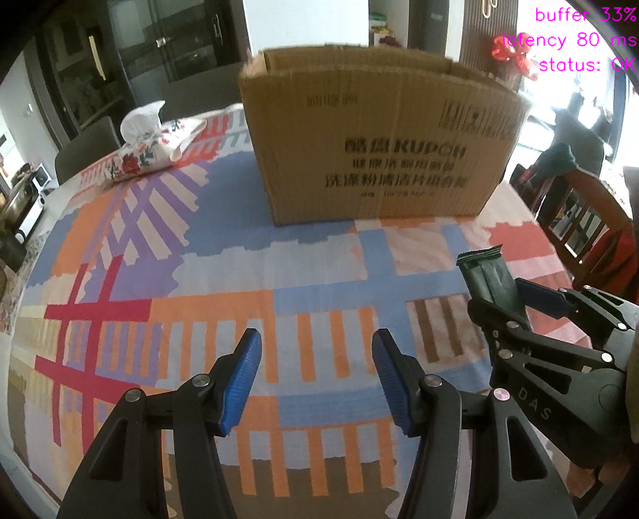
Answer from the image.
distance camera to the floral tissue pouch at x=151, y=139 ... 11.7 in
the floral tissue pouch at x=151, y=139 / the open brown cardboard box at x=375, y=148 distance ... 14.6 in
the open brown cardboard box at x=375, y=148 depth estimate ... 6.4 in
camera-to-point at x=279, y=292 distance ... 7.9 in
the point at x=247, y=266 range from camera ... 8.5 in
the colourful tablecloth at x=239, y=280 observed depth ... 8.2 in
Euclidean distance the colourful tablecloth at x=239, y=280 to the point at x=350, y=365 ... 4.6 in
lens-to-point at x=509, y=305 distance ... 5.3 in
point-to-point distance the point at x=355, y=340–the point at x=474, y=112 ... 7.8 in
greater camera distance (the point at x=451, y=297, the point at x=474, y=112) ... the point at x=451, y=297
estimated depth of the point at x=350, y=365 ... 6.5 in
